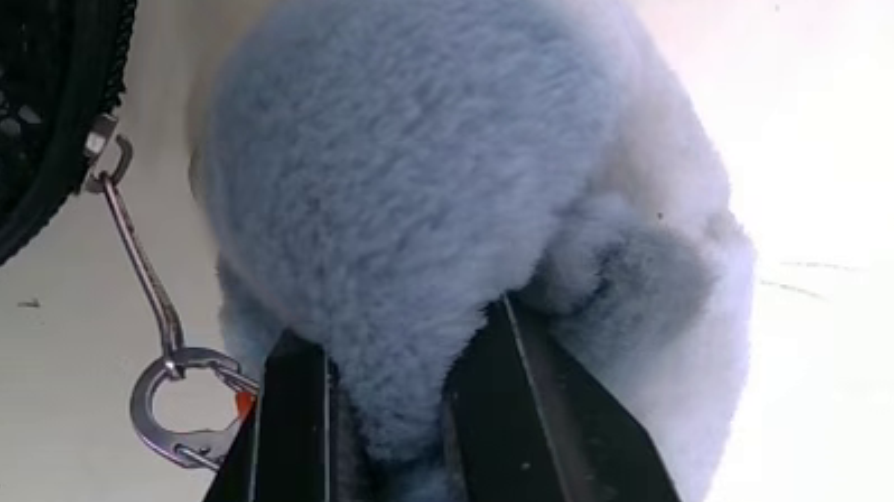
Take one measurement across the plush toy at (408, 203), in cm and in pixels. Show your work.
Physical size ≈ 6.2 cm
Endpoints: (198, 168), (753, 261)
Size in pixels = √((753 − 198)² + (261 − 168)²) = 563 px
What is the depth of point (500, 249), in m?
0.076
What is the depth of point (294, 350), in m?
0.080
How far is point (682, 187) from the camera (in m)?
0.090
